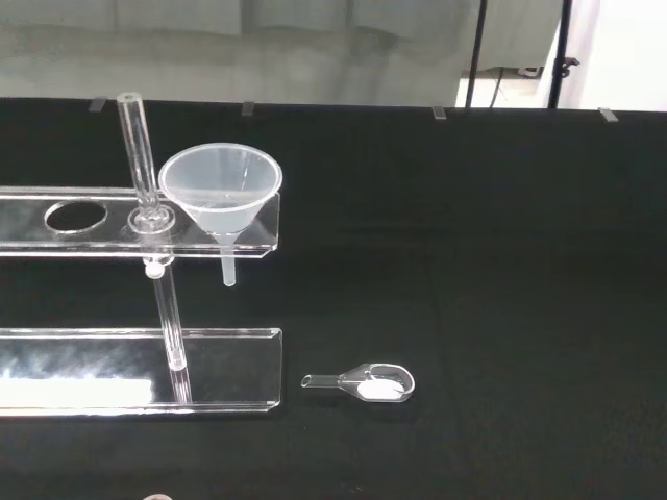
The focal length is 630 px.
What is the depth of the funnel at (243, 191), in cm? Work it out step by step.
Real span ≈ 7.5 cm
Endpoints: (197, 224), (279, 167)
Span in the image = √((279 - 197)² + (224 - 167)²) = 100 px
Depth = focal length · real span / span in the image = 630 · 7.5 / 100 = 47.2 cm
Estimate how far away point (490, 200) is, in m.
0.862
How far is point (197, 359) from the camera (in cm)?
62.7
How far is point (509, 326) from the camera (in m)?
0.684
